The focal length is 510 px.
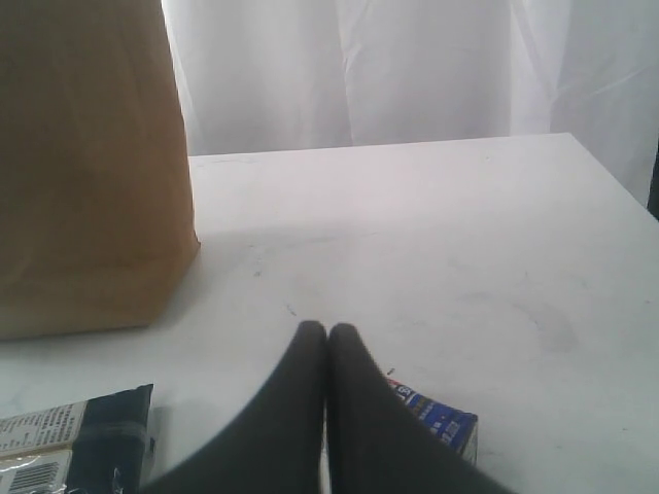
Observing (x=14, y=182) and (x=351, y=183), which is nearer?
(x=14, y=182)

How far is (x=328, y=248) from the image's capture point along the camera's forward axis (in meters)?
0.485

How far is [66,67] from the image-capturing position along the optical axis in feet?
1.016

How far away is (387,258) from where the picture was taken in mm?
458

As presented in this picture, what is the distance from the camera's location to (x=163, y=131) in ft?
1.270

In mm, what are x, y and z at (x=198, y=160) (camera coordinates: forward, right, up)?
(736, -189, 93)

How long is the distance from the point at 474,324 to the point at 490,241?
11.4cm

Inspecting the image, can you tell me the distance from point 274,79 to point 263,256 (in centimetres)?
35.2

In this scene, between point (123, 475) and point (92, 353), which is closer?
point (123, 475)

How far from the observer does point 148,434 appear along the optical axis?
313 millimetres

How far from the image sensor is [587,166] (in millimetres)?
566

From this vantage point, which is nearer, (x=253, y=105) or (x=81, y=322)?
(x=81, y=322)

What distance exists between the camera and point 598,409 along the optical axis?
0.977 feet

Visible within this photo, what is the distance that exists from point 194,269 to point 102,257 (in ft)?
0.390

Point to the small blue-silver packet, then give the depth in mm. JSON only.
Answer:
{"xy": [444, 424], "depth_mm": 254}

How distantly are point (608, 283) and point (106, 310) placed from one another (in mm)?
385

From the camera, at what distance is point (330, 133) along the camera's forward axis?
76.7 cm

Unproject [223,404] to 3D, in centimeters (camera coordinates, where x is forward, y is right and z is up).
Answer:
(33.6, -6.9, -11.9)
